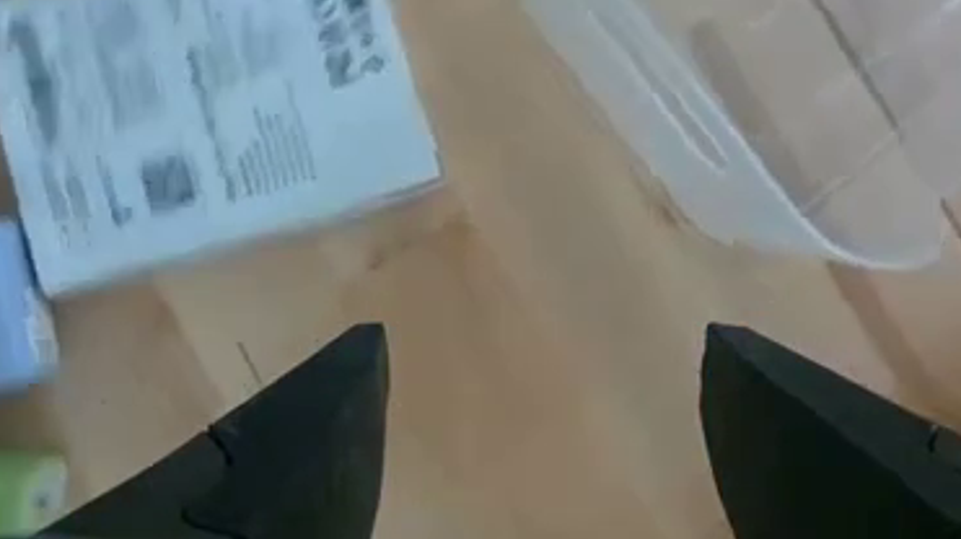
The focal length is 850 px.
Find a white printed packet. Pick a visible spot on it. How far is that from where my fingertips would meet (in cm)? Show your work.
Where the fingertips would meet: pixel (564, 373), depth: about 10.9 cm
White printed packet: pixel (205, 99), depth: about 22.9 cm
Forward = object depth - fingertip depth = 22.9 - 10.9 = 12.0 cm
Right of the fingertips: about -8.6 cm
Down from the fingertips: about -5.4 cm
Straight-line distance = sqrt(forward^2 + right^2 + down^2) = sqrt(12.0^2 + (-8.6)^2 + (-5.4)^2) = 15.7 cm
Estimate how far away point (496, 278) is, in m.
0.26
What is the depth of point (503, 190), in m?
0.26
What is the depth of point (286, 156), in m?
0.23
